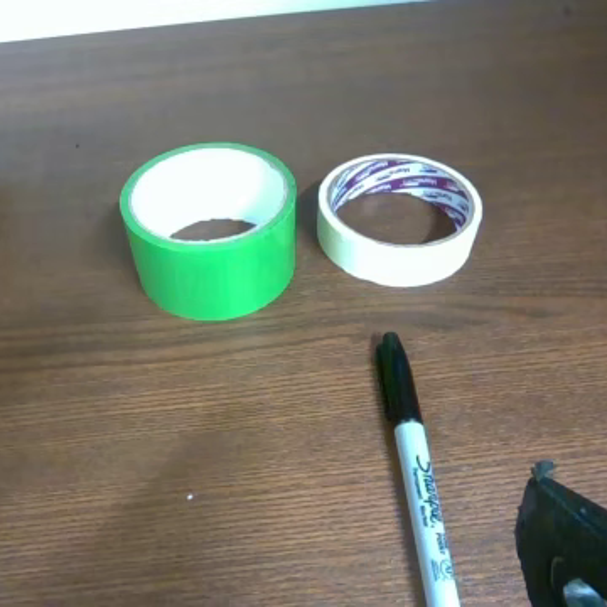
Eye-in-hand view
From the wrist camera view, how far is the green tape roll at pixel (209, 279) from the fingertips? [metres] No need to be exact. Digits only. Answer: 0.18
Left or right: which way must the jaws travel to line up with the pale tape roll at pixel (388, 263)? Answer: right
Along the gripper's axis, how far is the pale tape roll at pixel (388, 263) ahead of the jaws? [metres] No need to be exact. Digits only. Answer: 0.20
